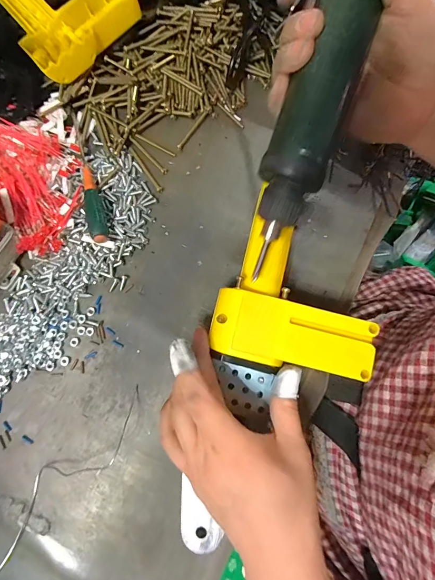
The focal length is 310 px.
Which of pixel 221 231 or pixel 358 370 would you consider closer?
pixel 358 370

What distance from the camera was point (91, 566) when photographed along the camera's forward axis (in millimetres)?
222

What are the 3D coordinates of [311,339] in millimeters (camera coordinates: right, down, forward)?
(66, 35, 228)

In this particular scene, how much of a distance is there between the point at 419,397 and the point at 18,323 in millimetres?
309

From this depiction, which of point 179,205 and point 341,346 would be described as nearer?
point 341,346

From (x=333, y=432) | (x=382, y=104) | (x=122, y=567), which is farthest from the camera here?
(x=333, y=432)

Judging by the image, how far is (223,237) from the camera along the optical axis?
28.8 cm

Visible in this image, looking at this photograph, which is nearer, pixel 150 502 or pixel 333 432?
pixel 150 502

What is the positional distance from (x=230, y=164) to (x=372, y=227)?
5.89 inches

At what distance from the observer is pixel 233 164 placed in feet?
1.009

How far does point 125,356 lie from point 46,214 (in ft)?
0.461

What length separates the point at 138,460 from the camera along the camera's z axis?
0.794ft

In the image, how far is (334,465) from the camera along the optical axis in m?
0.294

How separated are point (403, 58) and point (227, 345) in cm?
20.8

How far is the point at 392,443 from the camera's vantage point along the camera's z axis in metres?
0.224

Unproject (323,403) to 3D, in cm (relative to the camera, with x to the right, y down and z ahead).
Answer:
(9.7, 10.6, 30.0)

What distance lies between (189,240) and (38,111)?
0.674 feet

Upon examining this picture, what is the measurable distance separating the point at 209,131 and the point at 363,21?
0.516ft

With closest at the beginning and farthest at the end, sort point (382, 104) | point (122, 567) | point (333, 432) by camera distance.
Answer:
point (382, 104) → point (122, 567) → point (333, 432)

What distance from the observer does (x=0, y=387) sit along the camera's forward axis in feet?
0.803

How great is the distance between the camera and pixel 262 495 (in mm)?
180

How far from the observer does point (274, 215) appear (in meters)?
0.209

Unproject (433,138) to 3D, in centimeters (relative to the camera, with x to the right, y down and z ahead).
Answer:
(14.4, -10.2, 21.7)
